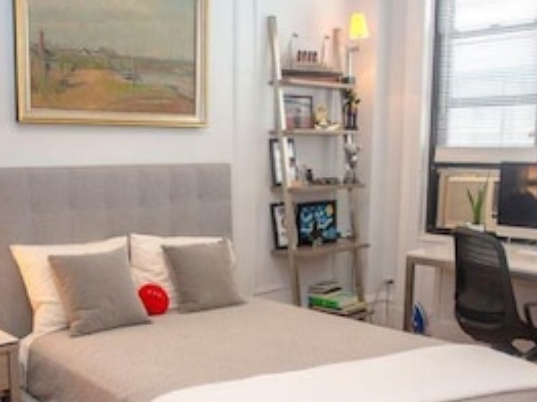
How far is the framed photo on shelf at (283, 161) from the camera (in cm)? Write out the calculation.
Endpoints: (278, 138), (282, 185)
Real span ≈ 30.6 cm
Span in pixels = √((282 - 278)² + (185 - 138)²) = 47 px
Focal length ≈ 670 px
Depth = focal length · real span / span in pixels = 670 · 30.6 / 47 = 436.2 cm
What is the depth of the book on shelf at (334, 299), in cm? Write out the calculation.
Endpoints: (307, 303), (359, 299)
Real span ≈ 34.3 cm
Span in pixels = √((359 - 307)² + (303 - 299)²) = 52 px
Depth = focal length · real span / span in pixels = 670 · 34.3 / 52 = 441.9 cm
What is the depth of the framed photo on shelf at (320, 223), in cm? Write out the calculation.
Endpoints: (317, 200), (317, 245)
Real span ≈ 29.9 cm
Span in pixels = 245 - 200 = 45 px
Depth = focal length · real span / span in pixels = 670 · 29.9 / 45 = 445.2 cm
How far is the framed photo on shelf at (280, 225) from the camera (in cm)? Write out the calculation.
Endpoints: (277, 202), (281, 250)
Real span ≈ 31.4 cm
Span in pixels = √((281 - 277)² + (250 - 202)²) = 48 px
Depth = focal length · real span / span in pixels = 670 · 31.4 / 48 = 438.3 cm
